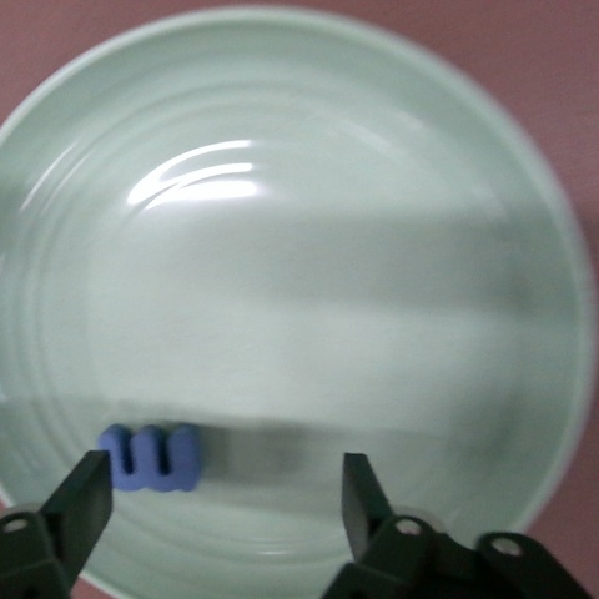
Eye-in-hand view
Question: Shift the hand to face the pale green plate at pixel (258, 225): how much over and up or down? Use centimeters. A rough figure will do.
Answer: right by 1 centimetre, then up by 9 centimetres

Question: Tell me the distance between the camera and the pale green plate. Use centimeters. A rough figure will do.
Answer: 16 centimetres

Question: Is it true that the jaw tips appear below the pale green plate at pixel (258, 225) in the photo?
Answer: yes

